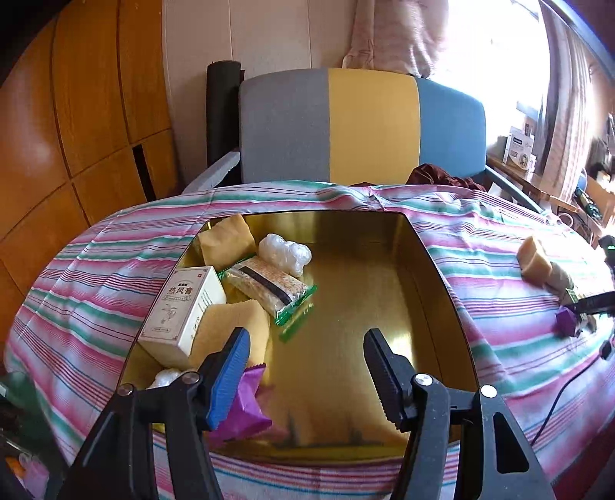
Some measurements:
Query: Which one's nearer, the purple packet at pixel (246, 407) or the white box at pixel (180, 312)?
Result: the purple packet
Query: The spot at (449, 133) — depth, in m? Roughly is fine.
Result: 0.75 m
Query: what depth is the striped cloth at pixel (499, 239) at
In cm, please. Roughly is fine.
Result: 35 cm
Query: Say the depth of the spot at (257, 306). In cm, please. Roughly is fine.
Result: 21 cm
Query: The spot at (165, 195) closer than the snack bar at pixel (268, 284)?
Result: no
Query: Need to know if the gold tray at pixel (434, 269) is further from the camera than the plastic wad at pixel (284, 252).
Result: no
